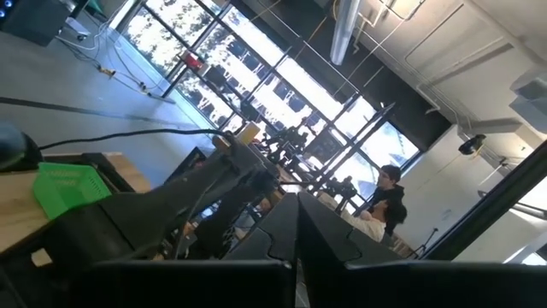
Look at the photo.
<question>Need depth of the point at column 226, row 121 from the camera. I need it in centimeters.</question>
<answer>431.4cm</answer>
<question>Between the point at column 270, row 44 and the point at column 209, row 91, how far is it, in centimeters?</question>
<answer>118.3cm</answer>
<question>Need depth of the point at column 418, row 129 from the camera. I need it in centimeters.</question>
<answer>417.2cm</answer>
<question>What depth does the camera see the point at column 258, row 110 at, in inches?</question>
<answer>166.6in</answer>
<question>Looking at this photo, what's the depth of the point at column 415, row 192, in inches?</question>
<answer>161.9in</answer>
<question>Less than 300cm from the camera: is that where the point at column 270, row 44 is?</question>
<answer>Nope</answer>
